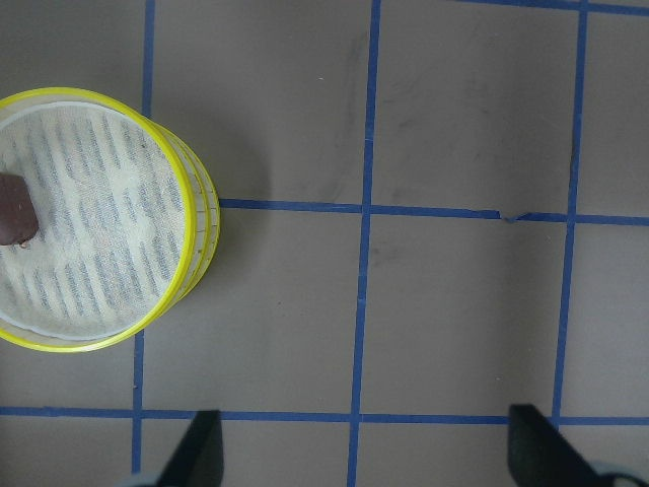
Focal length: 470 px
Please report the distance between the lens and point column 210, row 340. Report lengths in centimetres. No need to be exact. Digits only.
53

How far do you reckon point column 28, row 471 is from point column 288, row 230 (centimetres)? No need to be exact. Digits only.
40

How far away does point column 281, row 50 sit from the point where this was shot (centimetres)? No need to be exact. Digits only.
51

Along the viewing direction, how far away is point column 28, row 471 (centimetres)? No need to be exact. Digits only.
53

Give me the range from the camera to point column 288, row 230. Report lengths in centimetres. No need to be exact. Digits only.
53

